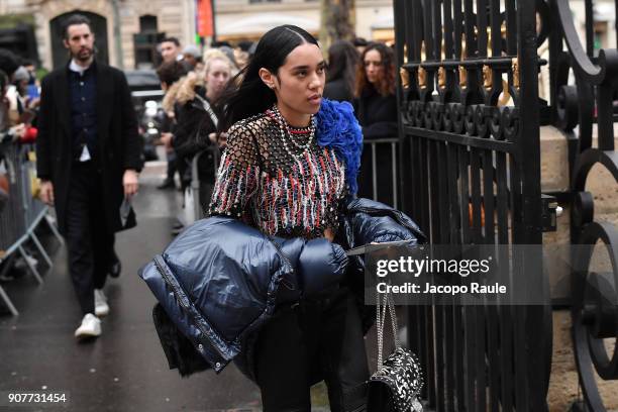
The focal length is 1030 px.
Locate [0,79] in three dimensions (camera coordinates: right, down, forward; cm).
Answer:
(-252, -104, 838)

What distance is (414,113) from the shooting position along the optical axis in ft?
15.1

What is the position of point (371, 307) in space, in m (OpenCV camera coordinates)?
(0.24, 0.39, 3.95)

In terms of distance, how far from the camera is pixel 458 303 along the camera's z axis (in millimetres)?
4078

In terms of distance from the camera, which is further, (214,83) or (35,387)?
(214,83)

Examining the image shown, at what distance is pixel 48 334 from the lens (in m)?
7.15

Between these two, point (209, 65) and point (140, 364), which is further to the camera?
point (209, 65)

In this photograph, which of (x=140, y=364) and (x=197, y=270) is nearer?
(x=197, y=270)

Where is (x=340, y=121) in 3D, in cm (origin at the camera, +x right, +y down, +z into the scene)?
(12, -31, 383)

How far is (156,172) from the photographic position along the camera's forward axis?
60.8 ft

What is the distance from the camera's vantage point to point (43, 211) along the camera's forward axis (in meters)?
11.0

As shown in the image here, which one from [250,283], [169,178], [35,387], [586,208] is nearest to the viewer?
[250,283]

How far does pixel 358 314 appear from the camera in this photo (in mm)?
3861

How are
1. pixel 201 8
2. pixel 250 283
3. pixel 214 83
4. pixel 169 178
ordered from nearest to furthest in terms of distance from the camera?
pixel 250 283 → pixel 214 83 → pixel 169 178 → pixel 201 8

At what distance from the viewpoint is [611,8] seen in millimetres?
42094

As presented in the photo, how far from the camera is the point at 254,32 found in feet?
147

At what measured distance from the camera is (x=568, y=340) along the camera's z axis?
474cm

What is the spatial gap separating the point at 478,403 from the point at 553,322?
970 millimetres

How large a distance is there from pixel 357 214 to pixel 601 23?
43.1 metres

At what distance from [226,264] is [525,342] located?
1032 mm

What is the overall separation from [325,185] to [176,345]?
79 centimetres

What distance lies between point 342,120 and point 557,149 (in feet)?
3.81

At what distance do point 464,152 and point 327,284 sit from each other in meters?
0.83
